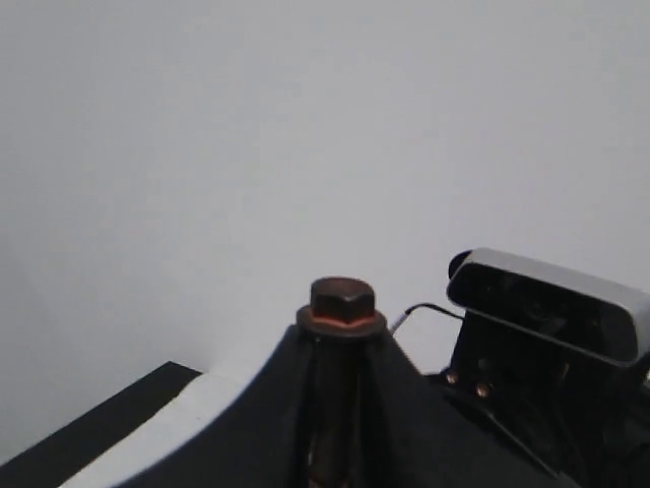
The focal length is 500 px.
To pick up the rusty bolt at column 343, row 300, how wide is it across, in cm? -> 1.4 cm
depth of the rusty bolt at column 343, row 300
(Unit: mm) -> 106 mm
